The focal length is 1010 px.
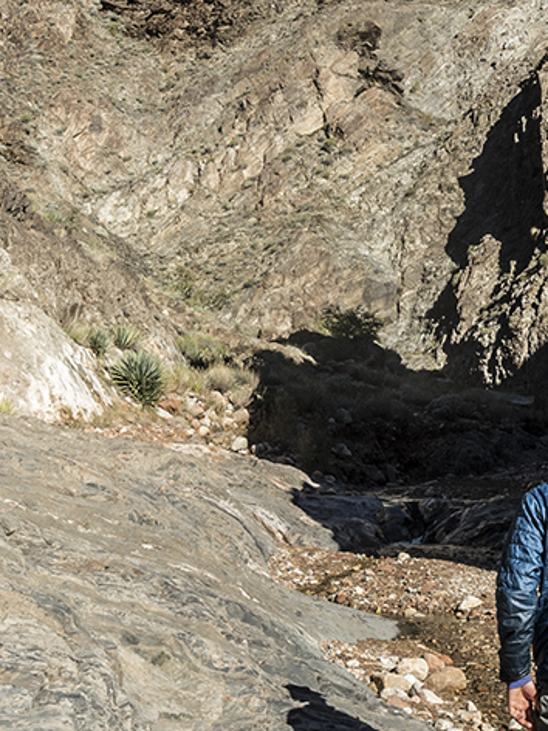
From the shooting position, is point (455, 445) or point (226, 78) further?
point (226, 78)

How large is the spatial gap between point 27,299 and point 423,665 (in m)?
9.79

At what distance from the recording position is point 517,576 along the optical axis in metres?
3.54

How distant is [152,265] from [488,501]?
25398 millimetres

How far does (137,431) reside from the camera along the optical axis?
1495 centimetres

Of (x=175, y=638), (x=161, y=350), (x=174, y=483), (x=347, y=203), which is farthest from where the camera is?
(x=347, y=203)

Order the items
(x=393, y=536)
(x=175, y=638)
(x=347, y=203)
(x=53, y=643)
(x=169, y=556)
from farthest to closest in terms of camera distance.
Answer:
1. (x=347, y=203)
2. (x=393, y=536)
3. (x=169, y=556)
4. (x=175, y=638)
5. (x=53, y=643)

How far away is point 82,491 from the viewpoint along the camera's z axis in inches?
336

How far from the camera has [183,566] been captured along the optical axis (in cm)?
736

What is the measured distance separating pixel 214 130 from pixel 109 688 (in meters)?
39.6

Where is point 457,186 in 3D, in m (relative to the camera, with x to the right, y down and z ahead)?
(6.60, -6.45, 35.46)

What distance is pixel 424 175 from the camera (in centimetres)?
3677

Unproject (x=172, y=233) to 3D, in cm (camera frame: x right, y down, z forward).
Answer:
(-393, -524, 4012)

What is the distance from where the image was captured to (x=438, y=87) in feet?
130

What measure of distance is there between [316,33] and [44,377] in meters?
31.9

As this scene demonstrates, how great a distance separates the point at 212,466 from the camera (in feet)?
44.3

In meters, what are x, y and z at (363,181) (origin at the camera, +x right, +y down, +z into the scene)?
(3.39, -6.99, 37.86)

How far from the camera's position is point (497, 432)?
19.9 meters

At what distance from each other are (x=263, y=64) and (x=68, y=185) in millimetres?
9737

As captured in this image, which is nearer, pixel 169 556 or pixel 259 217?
pixel 169 556

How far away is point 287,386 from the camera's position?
1902cm

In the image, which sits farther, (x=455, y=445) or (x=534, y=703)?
(x=455, y=445)

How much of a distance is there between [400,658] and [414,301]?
26407 mm
